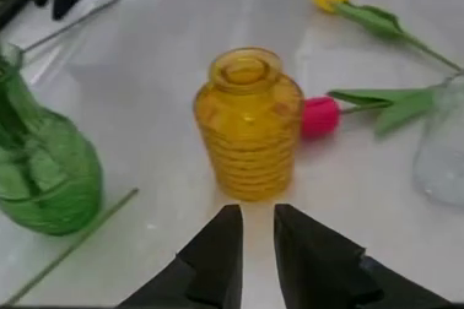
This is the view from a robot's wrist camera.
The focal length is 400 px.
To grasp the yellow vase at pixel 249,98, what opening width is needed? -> Something like 6.8 cm.
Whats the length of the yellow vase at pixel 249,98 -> About 10.7 cm, I think.
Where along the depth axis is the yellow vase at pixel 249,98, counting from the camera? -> I'd say 24.1 cm.
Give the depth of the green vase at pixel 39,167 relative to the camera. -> That's 25.3 cm.
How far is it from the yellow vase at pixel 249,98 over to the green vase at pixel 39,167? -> 14.0 cm or so.
